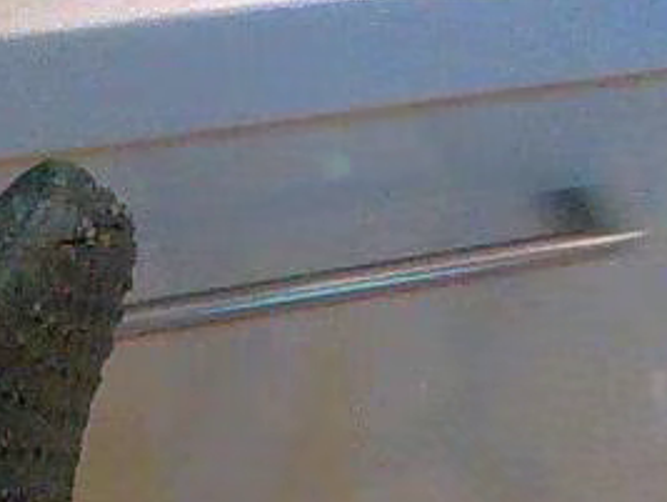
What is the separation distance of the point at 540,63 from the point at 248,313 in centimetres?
11.7

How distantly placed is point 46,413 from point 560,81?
0.782 feet

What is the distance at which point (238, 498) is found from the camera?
1.237ft

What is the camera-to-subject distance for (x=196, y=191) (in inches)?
11.66

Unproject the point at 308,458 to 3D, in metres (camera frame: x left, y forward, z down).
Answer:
(0.009, 0.372, 0.074)

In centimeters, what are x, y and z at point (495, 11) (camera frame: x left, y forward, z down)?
(-4.5, 27.9, -6.7)

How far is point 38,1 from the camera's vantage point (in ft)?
0.92

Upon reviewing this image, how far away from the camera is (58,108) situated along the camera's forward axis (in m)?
0.27

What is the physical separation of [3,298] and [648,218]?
292mm

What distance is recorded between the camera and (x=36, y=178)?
9.6cm

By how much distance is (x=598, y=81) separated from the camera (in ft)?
0.98

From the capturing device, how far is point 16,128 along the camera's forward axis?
0.27 metres

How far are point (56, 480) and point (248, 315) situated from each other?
0.23 m

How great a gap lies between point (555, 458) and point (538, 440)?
0.01 metres

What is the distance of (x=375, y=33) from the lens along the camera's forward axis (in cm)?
27.5

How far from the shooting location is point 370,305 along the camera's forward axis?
336mm

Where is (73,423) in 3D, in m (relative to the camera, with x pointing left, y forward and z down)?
(0.023, 0.092, 0.015)

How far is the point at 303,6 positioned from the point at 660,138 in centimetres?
12.6
